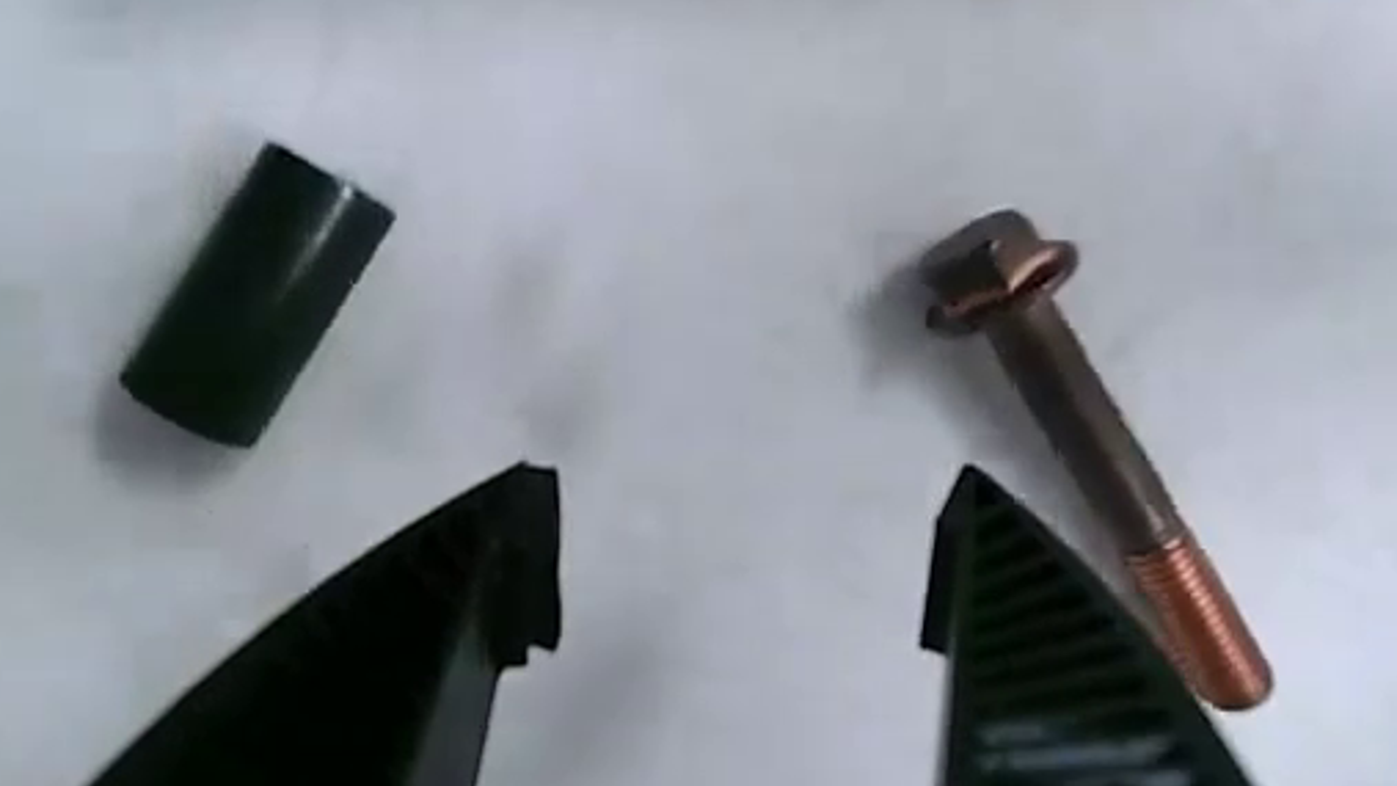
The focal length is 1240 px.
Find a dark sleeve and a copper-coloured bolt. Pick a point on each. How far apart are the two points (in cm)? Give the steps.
Dark sleeve: pixel (254, 296), depth ≈ 14.8 cm
Copper-coloured bolt: pixel (1095, 450), depth ≈ 16.5 cm
Difference in the image plane ≈ 10.8 cm
Depth difference = 16.5 - 14.8 = 1.7 cm
Total distance = √(difference in the image plane² + depth difference²) = √(10.8² + 1.7²) = 10.9 cm
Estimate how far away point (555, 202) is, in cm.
17.1
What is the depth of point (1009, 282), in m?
0.160
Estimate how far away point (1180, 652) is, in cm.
17.2
